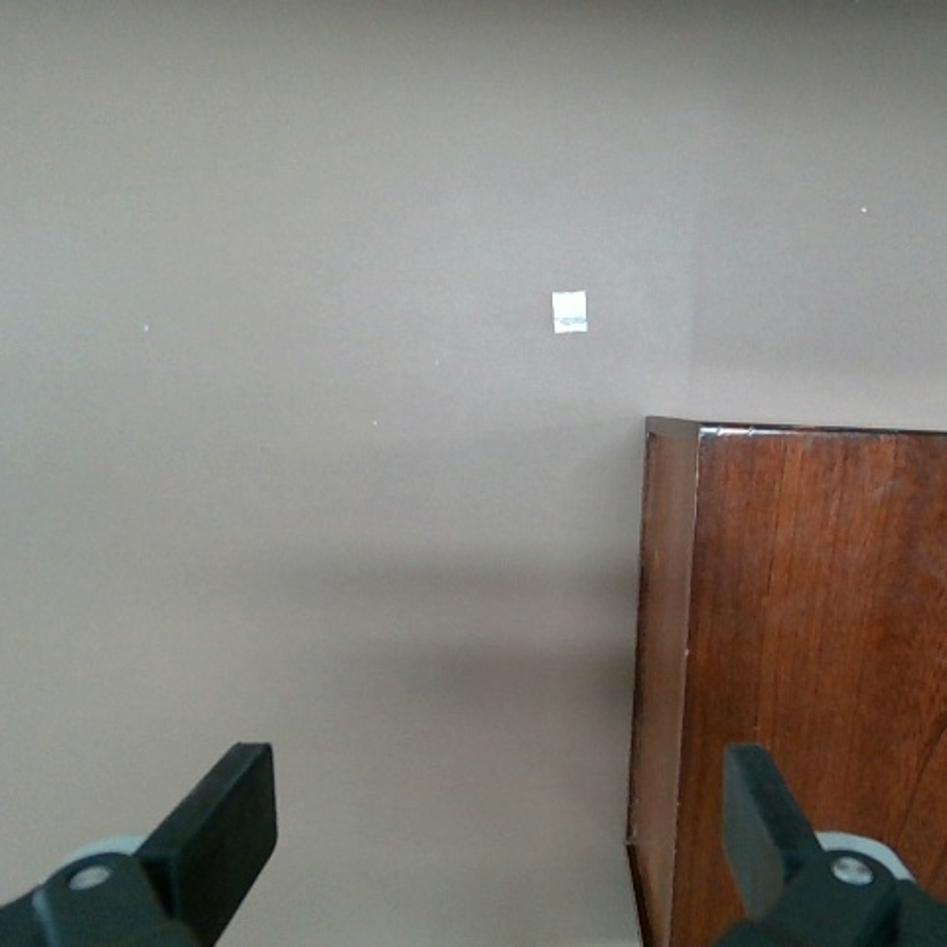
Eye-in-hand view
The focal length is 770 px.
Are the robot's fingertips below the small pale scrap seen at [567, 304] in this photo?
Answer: yes
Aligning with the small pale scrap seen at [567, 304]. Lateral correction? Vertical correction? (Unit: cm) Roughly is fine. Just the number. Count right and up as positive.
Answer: (+2, +16)
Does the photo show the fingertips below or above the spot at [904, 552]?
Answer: below
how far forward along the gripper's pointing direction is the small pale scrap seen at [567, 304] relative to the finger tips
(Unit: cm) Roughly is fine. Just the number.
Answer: 41
